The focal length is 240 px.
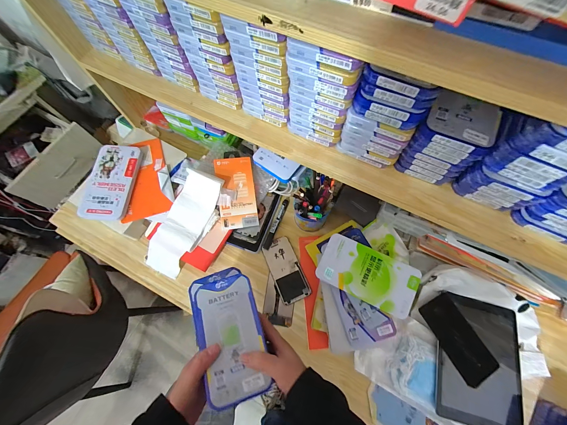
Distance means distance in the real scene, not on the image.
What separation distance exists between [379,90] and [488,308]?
681mm

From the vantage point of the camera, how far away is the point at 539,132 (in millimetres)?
266

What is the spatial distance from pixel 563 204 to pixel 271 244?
52.3cm

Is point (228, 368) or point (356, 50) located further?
point (228, 368)

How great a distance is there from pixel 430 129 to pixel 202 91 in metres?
0.434

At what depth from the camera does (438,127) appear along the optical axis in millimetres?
332

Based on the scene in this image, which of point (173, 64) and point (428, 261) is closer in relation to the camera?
point (173, 64)

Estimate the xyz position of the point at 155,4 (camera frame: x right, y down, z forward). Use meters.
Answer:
(-0.198, -0.322, 0.374)

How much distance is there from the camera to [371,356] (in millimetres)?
523

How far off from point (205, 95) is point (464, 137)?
469 millimetres

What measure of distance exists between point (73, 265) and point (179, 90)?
2.809ft

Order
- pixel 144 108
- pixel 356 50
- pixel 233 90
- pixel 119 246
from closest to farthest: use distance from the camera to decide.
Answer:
pixel 356 50 < pixel 233 90 < pixel 119 246 < pixel 144 108

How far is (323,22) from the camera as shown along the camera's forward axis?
0.234 m

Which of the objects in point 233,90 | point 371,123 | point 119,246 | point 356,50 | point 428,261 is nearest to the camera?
point 356,50

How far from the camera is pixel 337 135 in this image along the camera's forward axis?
16.50 inches

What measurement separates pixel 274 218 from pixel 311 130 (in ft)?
0.915

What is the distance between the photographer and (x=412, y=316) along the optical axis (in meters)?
0.551

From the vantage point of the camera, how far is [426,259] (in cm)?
58.3

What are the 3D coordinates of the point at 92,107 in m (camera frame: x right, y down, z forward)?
(-1.273, -0.698, 1.608)

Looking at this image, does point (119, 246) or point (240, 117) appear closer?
point (240, 117)

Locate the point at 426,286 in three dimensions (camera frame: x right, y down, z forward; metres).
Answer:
(0.328, 0.170, 0.552)

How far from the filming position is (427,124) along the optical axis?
333 millimetres

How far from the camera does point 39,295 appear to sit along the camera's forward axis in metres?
0.685
